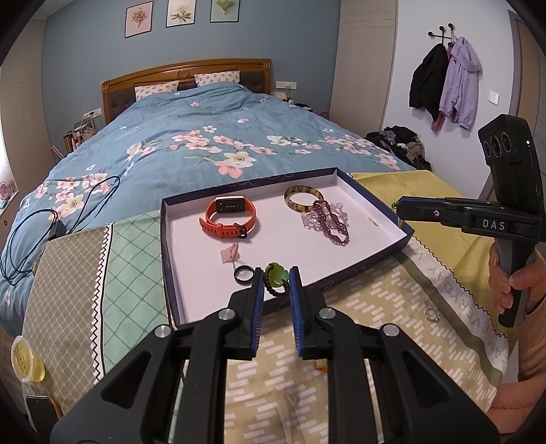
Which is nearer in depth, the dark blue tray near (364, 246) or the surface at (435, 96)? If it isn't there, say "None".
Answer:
Weighing the dark blue tray near (364, 246) against the surface at (435, 96) for camera distance, the nearer is the dark blue tray near (364, 246).
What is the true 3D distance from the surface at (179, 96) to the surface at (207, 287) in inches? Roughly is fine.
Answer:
Straight-line distance, the surface at (179, 96) to the surface at (207, 287): 72 in.
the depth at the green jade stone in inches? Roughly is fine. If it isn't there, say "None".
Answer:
The green jade stone is at a depth of 5 in.
